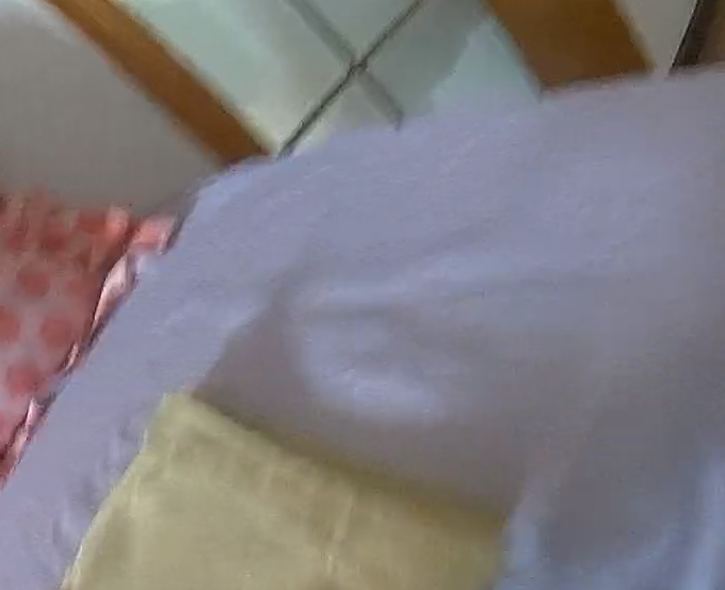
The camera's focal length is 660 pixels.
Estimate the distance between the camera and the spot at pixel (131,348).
The depth is 0.395 m.
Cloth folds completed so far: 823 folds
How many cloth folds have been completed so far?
So far, 823 folds have been completed.
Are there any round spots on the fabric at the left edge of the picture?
Yes, reddish round spots.
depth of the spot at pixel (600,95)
0.259 m from the camera.
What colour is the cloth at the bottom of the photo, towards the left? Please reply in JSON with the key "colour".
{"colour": "yellow"}
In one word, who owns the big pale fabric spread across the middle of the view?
Unknown
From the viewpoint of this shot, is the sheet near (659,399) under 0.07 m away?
No
